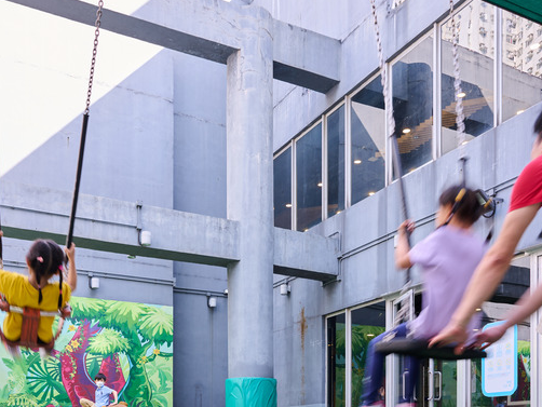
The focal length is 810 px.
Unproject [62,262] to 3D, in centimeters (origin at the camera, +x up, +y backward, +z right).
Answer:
(-43, -589, -153)

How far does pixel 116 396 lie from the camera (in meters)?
16.5

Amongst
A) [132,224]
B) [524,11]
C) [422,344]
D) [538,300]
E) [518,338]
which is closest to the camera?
[538,300]

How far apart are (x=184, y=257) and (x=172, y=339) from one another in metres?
4.85

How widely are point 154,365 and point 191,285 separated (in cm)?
246

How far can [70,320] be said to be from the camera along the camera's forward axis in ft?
55.7

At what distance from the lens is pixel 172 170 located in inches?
769

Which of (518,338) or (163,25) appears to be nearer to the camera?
(518,338)

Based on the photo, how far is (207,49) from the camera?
584 inches

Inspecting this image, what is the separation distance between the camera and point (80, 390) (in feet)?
54.7

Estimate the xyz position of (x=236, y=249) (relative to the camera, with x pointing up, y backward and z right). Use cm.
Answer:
(-82, -1430, -60)

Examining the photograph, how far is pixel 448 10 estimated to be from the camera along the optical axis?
12612 mm

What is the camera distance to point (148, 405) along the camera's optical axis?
1759cm

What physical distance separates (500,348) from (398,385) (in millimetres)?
2825

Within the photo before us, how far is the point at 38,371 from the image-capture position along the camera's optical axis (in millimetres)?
16293

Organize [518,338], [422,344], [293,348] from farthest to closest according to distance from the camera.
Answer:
1. [293,348]
2. [518,338]
3. [422,344]

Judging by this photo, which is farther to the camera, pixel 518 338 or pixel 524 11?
pixel 518 338

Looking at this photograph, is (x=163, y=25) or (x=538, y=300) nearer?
(x=538, y=300)

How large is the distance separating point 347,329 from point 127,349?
16.7 feet

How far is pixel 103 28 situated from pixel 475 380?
9.04 metres

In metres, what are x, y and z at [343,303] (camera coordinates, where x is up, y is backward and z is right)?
(-1.92, -15.48, 1.39)

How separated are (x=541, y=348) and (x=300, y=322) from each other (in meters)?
7.73

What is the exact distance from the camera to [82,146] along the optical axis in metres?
6.31
